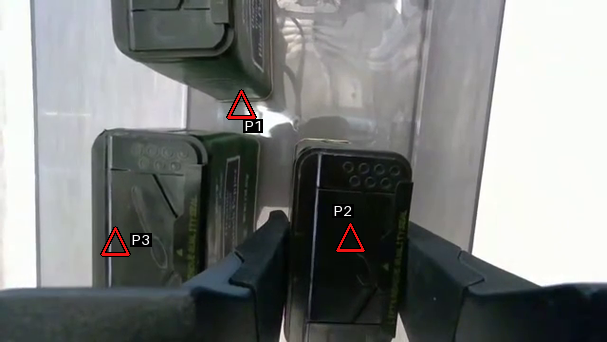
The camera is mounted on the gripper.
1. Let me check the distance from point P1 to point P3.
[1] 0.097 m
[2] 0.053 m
[1]
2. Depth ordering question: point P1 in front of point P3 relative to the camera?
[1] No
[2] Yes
[1]
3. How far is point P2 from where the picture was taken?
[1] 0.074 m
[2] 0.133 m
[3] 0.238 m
[1]
